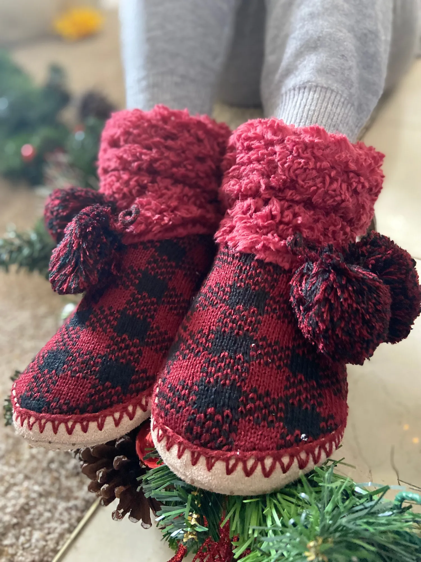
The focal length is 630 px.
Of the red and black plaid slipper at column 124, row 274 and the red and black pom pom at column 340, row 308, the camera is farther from the red and black plaid slipper.
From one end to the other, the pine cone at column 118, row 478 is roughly 7.2cm.
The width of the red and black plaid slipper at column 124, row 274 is 10.4cm.
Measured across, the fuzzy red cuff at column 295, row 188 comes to 10.9cm.
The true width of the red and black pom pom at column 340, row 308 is 5.7cm.
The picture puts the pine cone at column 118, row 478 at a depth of 47.8cm.
